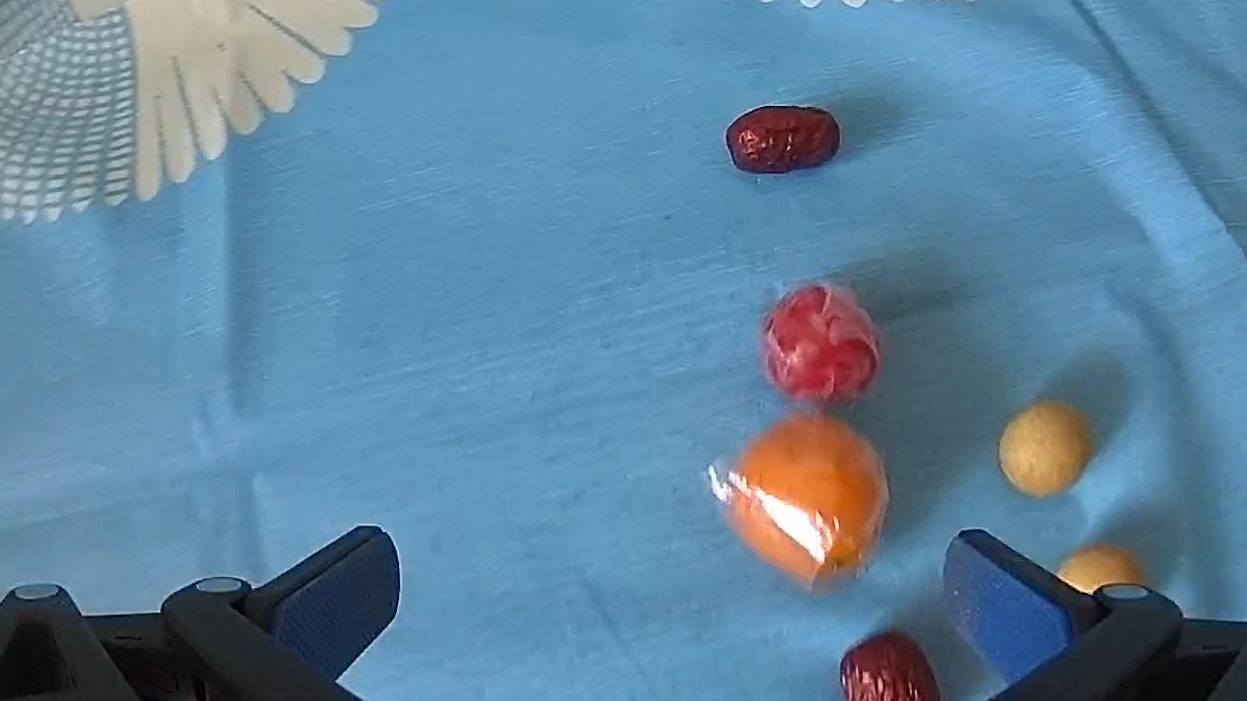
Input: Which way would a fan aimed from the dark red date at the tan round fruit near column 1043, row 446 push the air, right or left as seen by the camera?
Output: right
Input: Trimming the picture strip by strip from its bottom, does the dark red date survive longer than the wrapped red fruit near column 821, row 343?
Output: yes
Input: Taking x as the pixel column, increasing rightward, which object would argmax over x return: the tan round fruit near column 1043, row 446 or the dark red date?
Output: the tan round fruit
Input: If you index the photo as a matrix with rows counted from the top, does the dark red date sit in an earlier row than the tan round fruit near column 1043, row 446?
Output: yes
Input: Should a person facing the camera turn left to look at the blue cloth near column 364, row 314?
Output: no
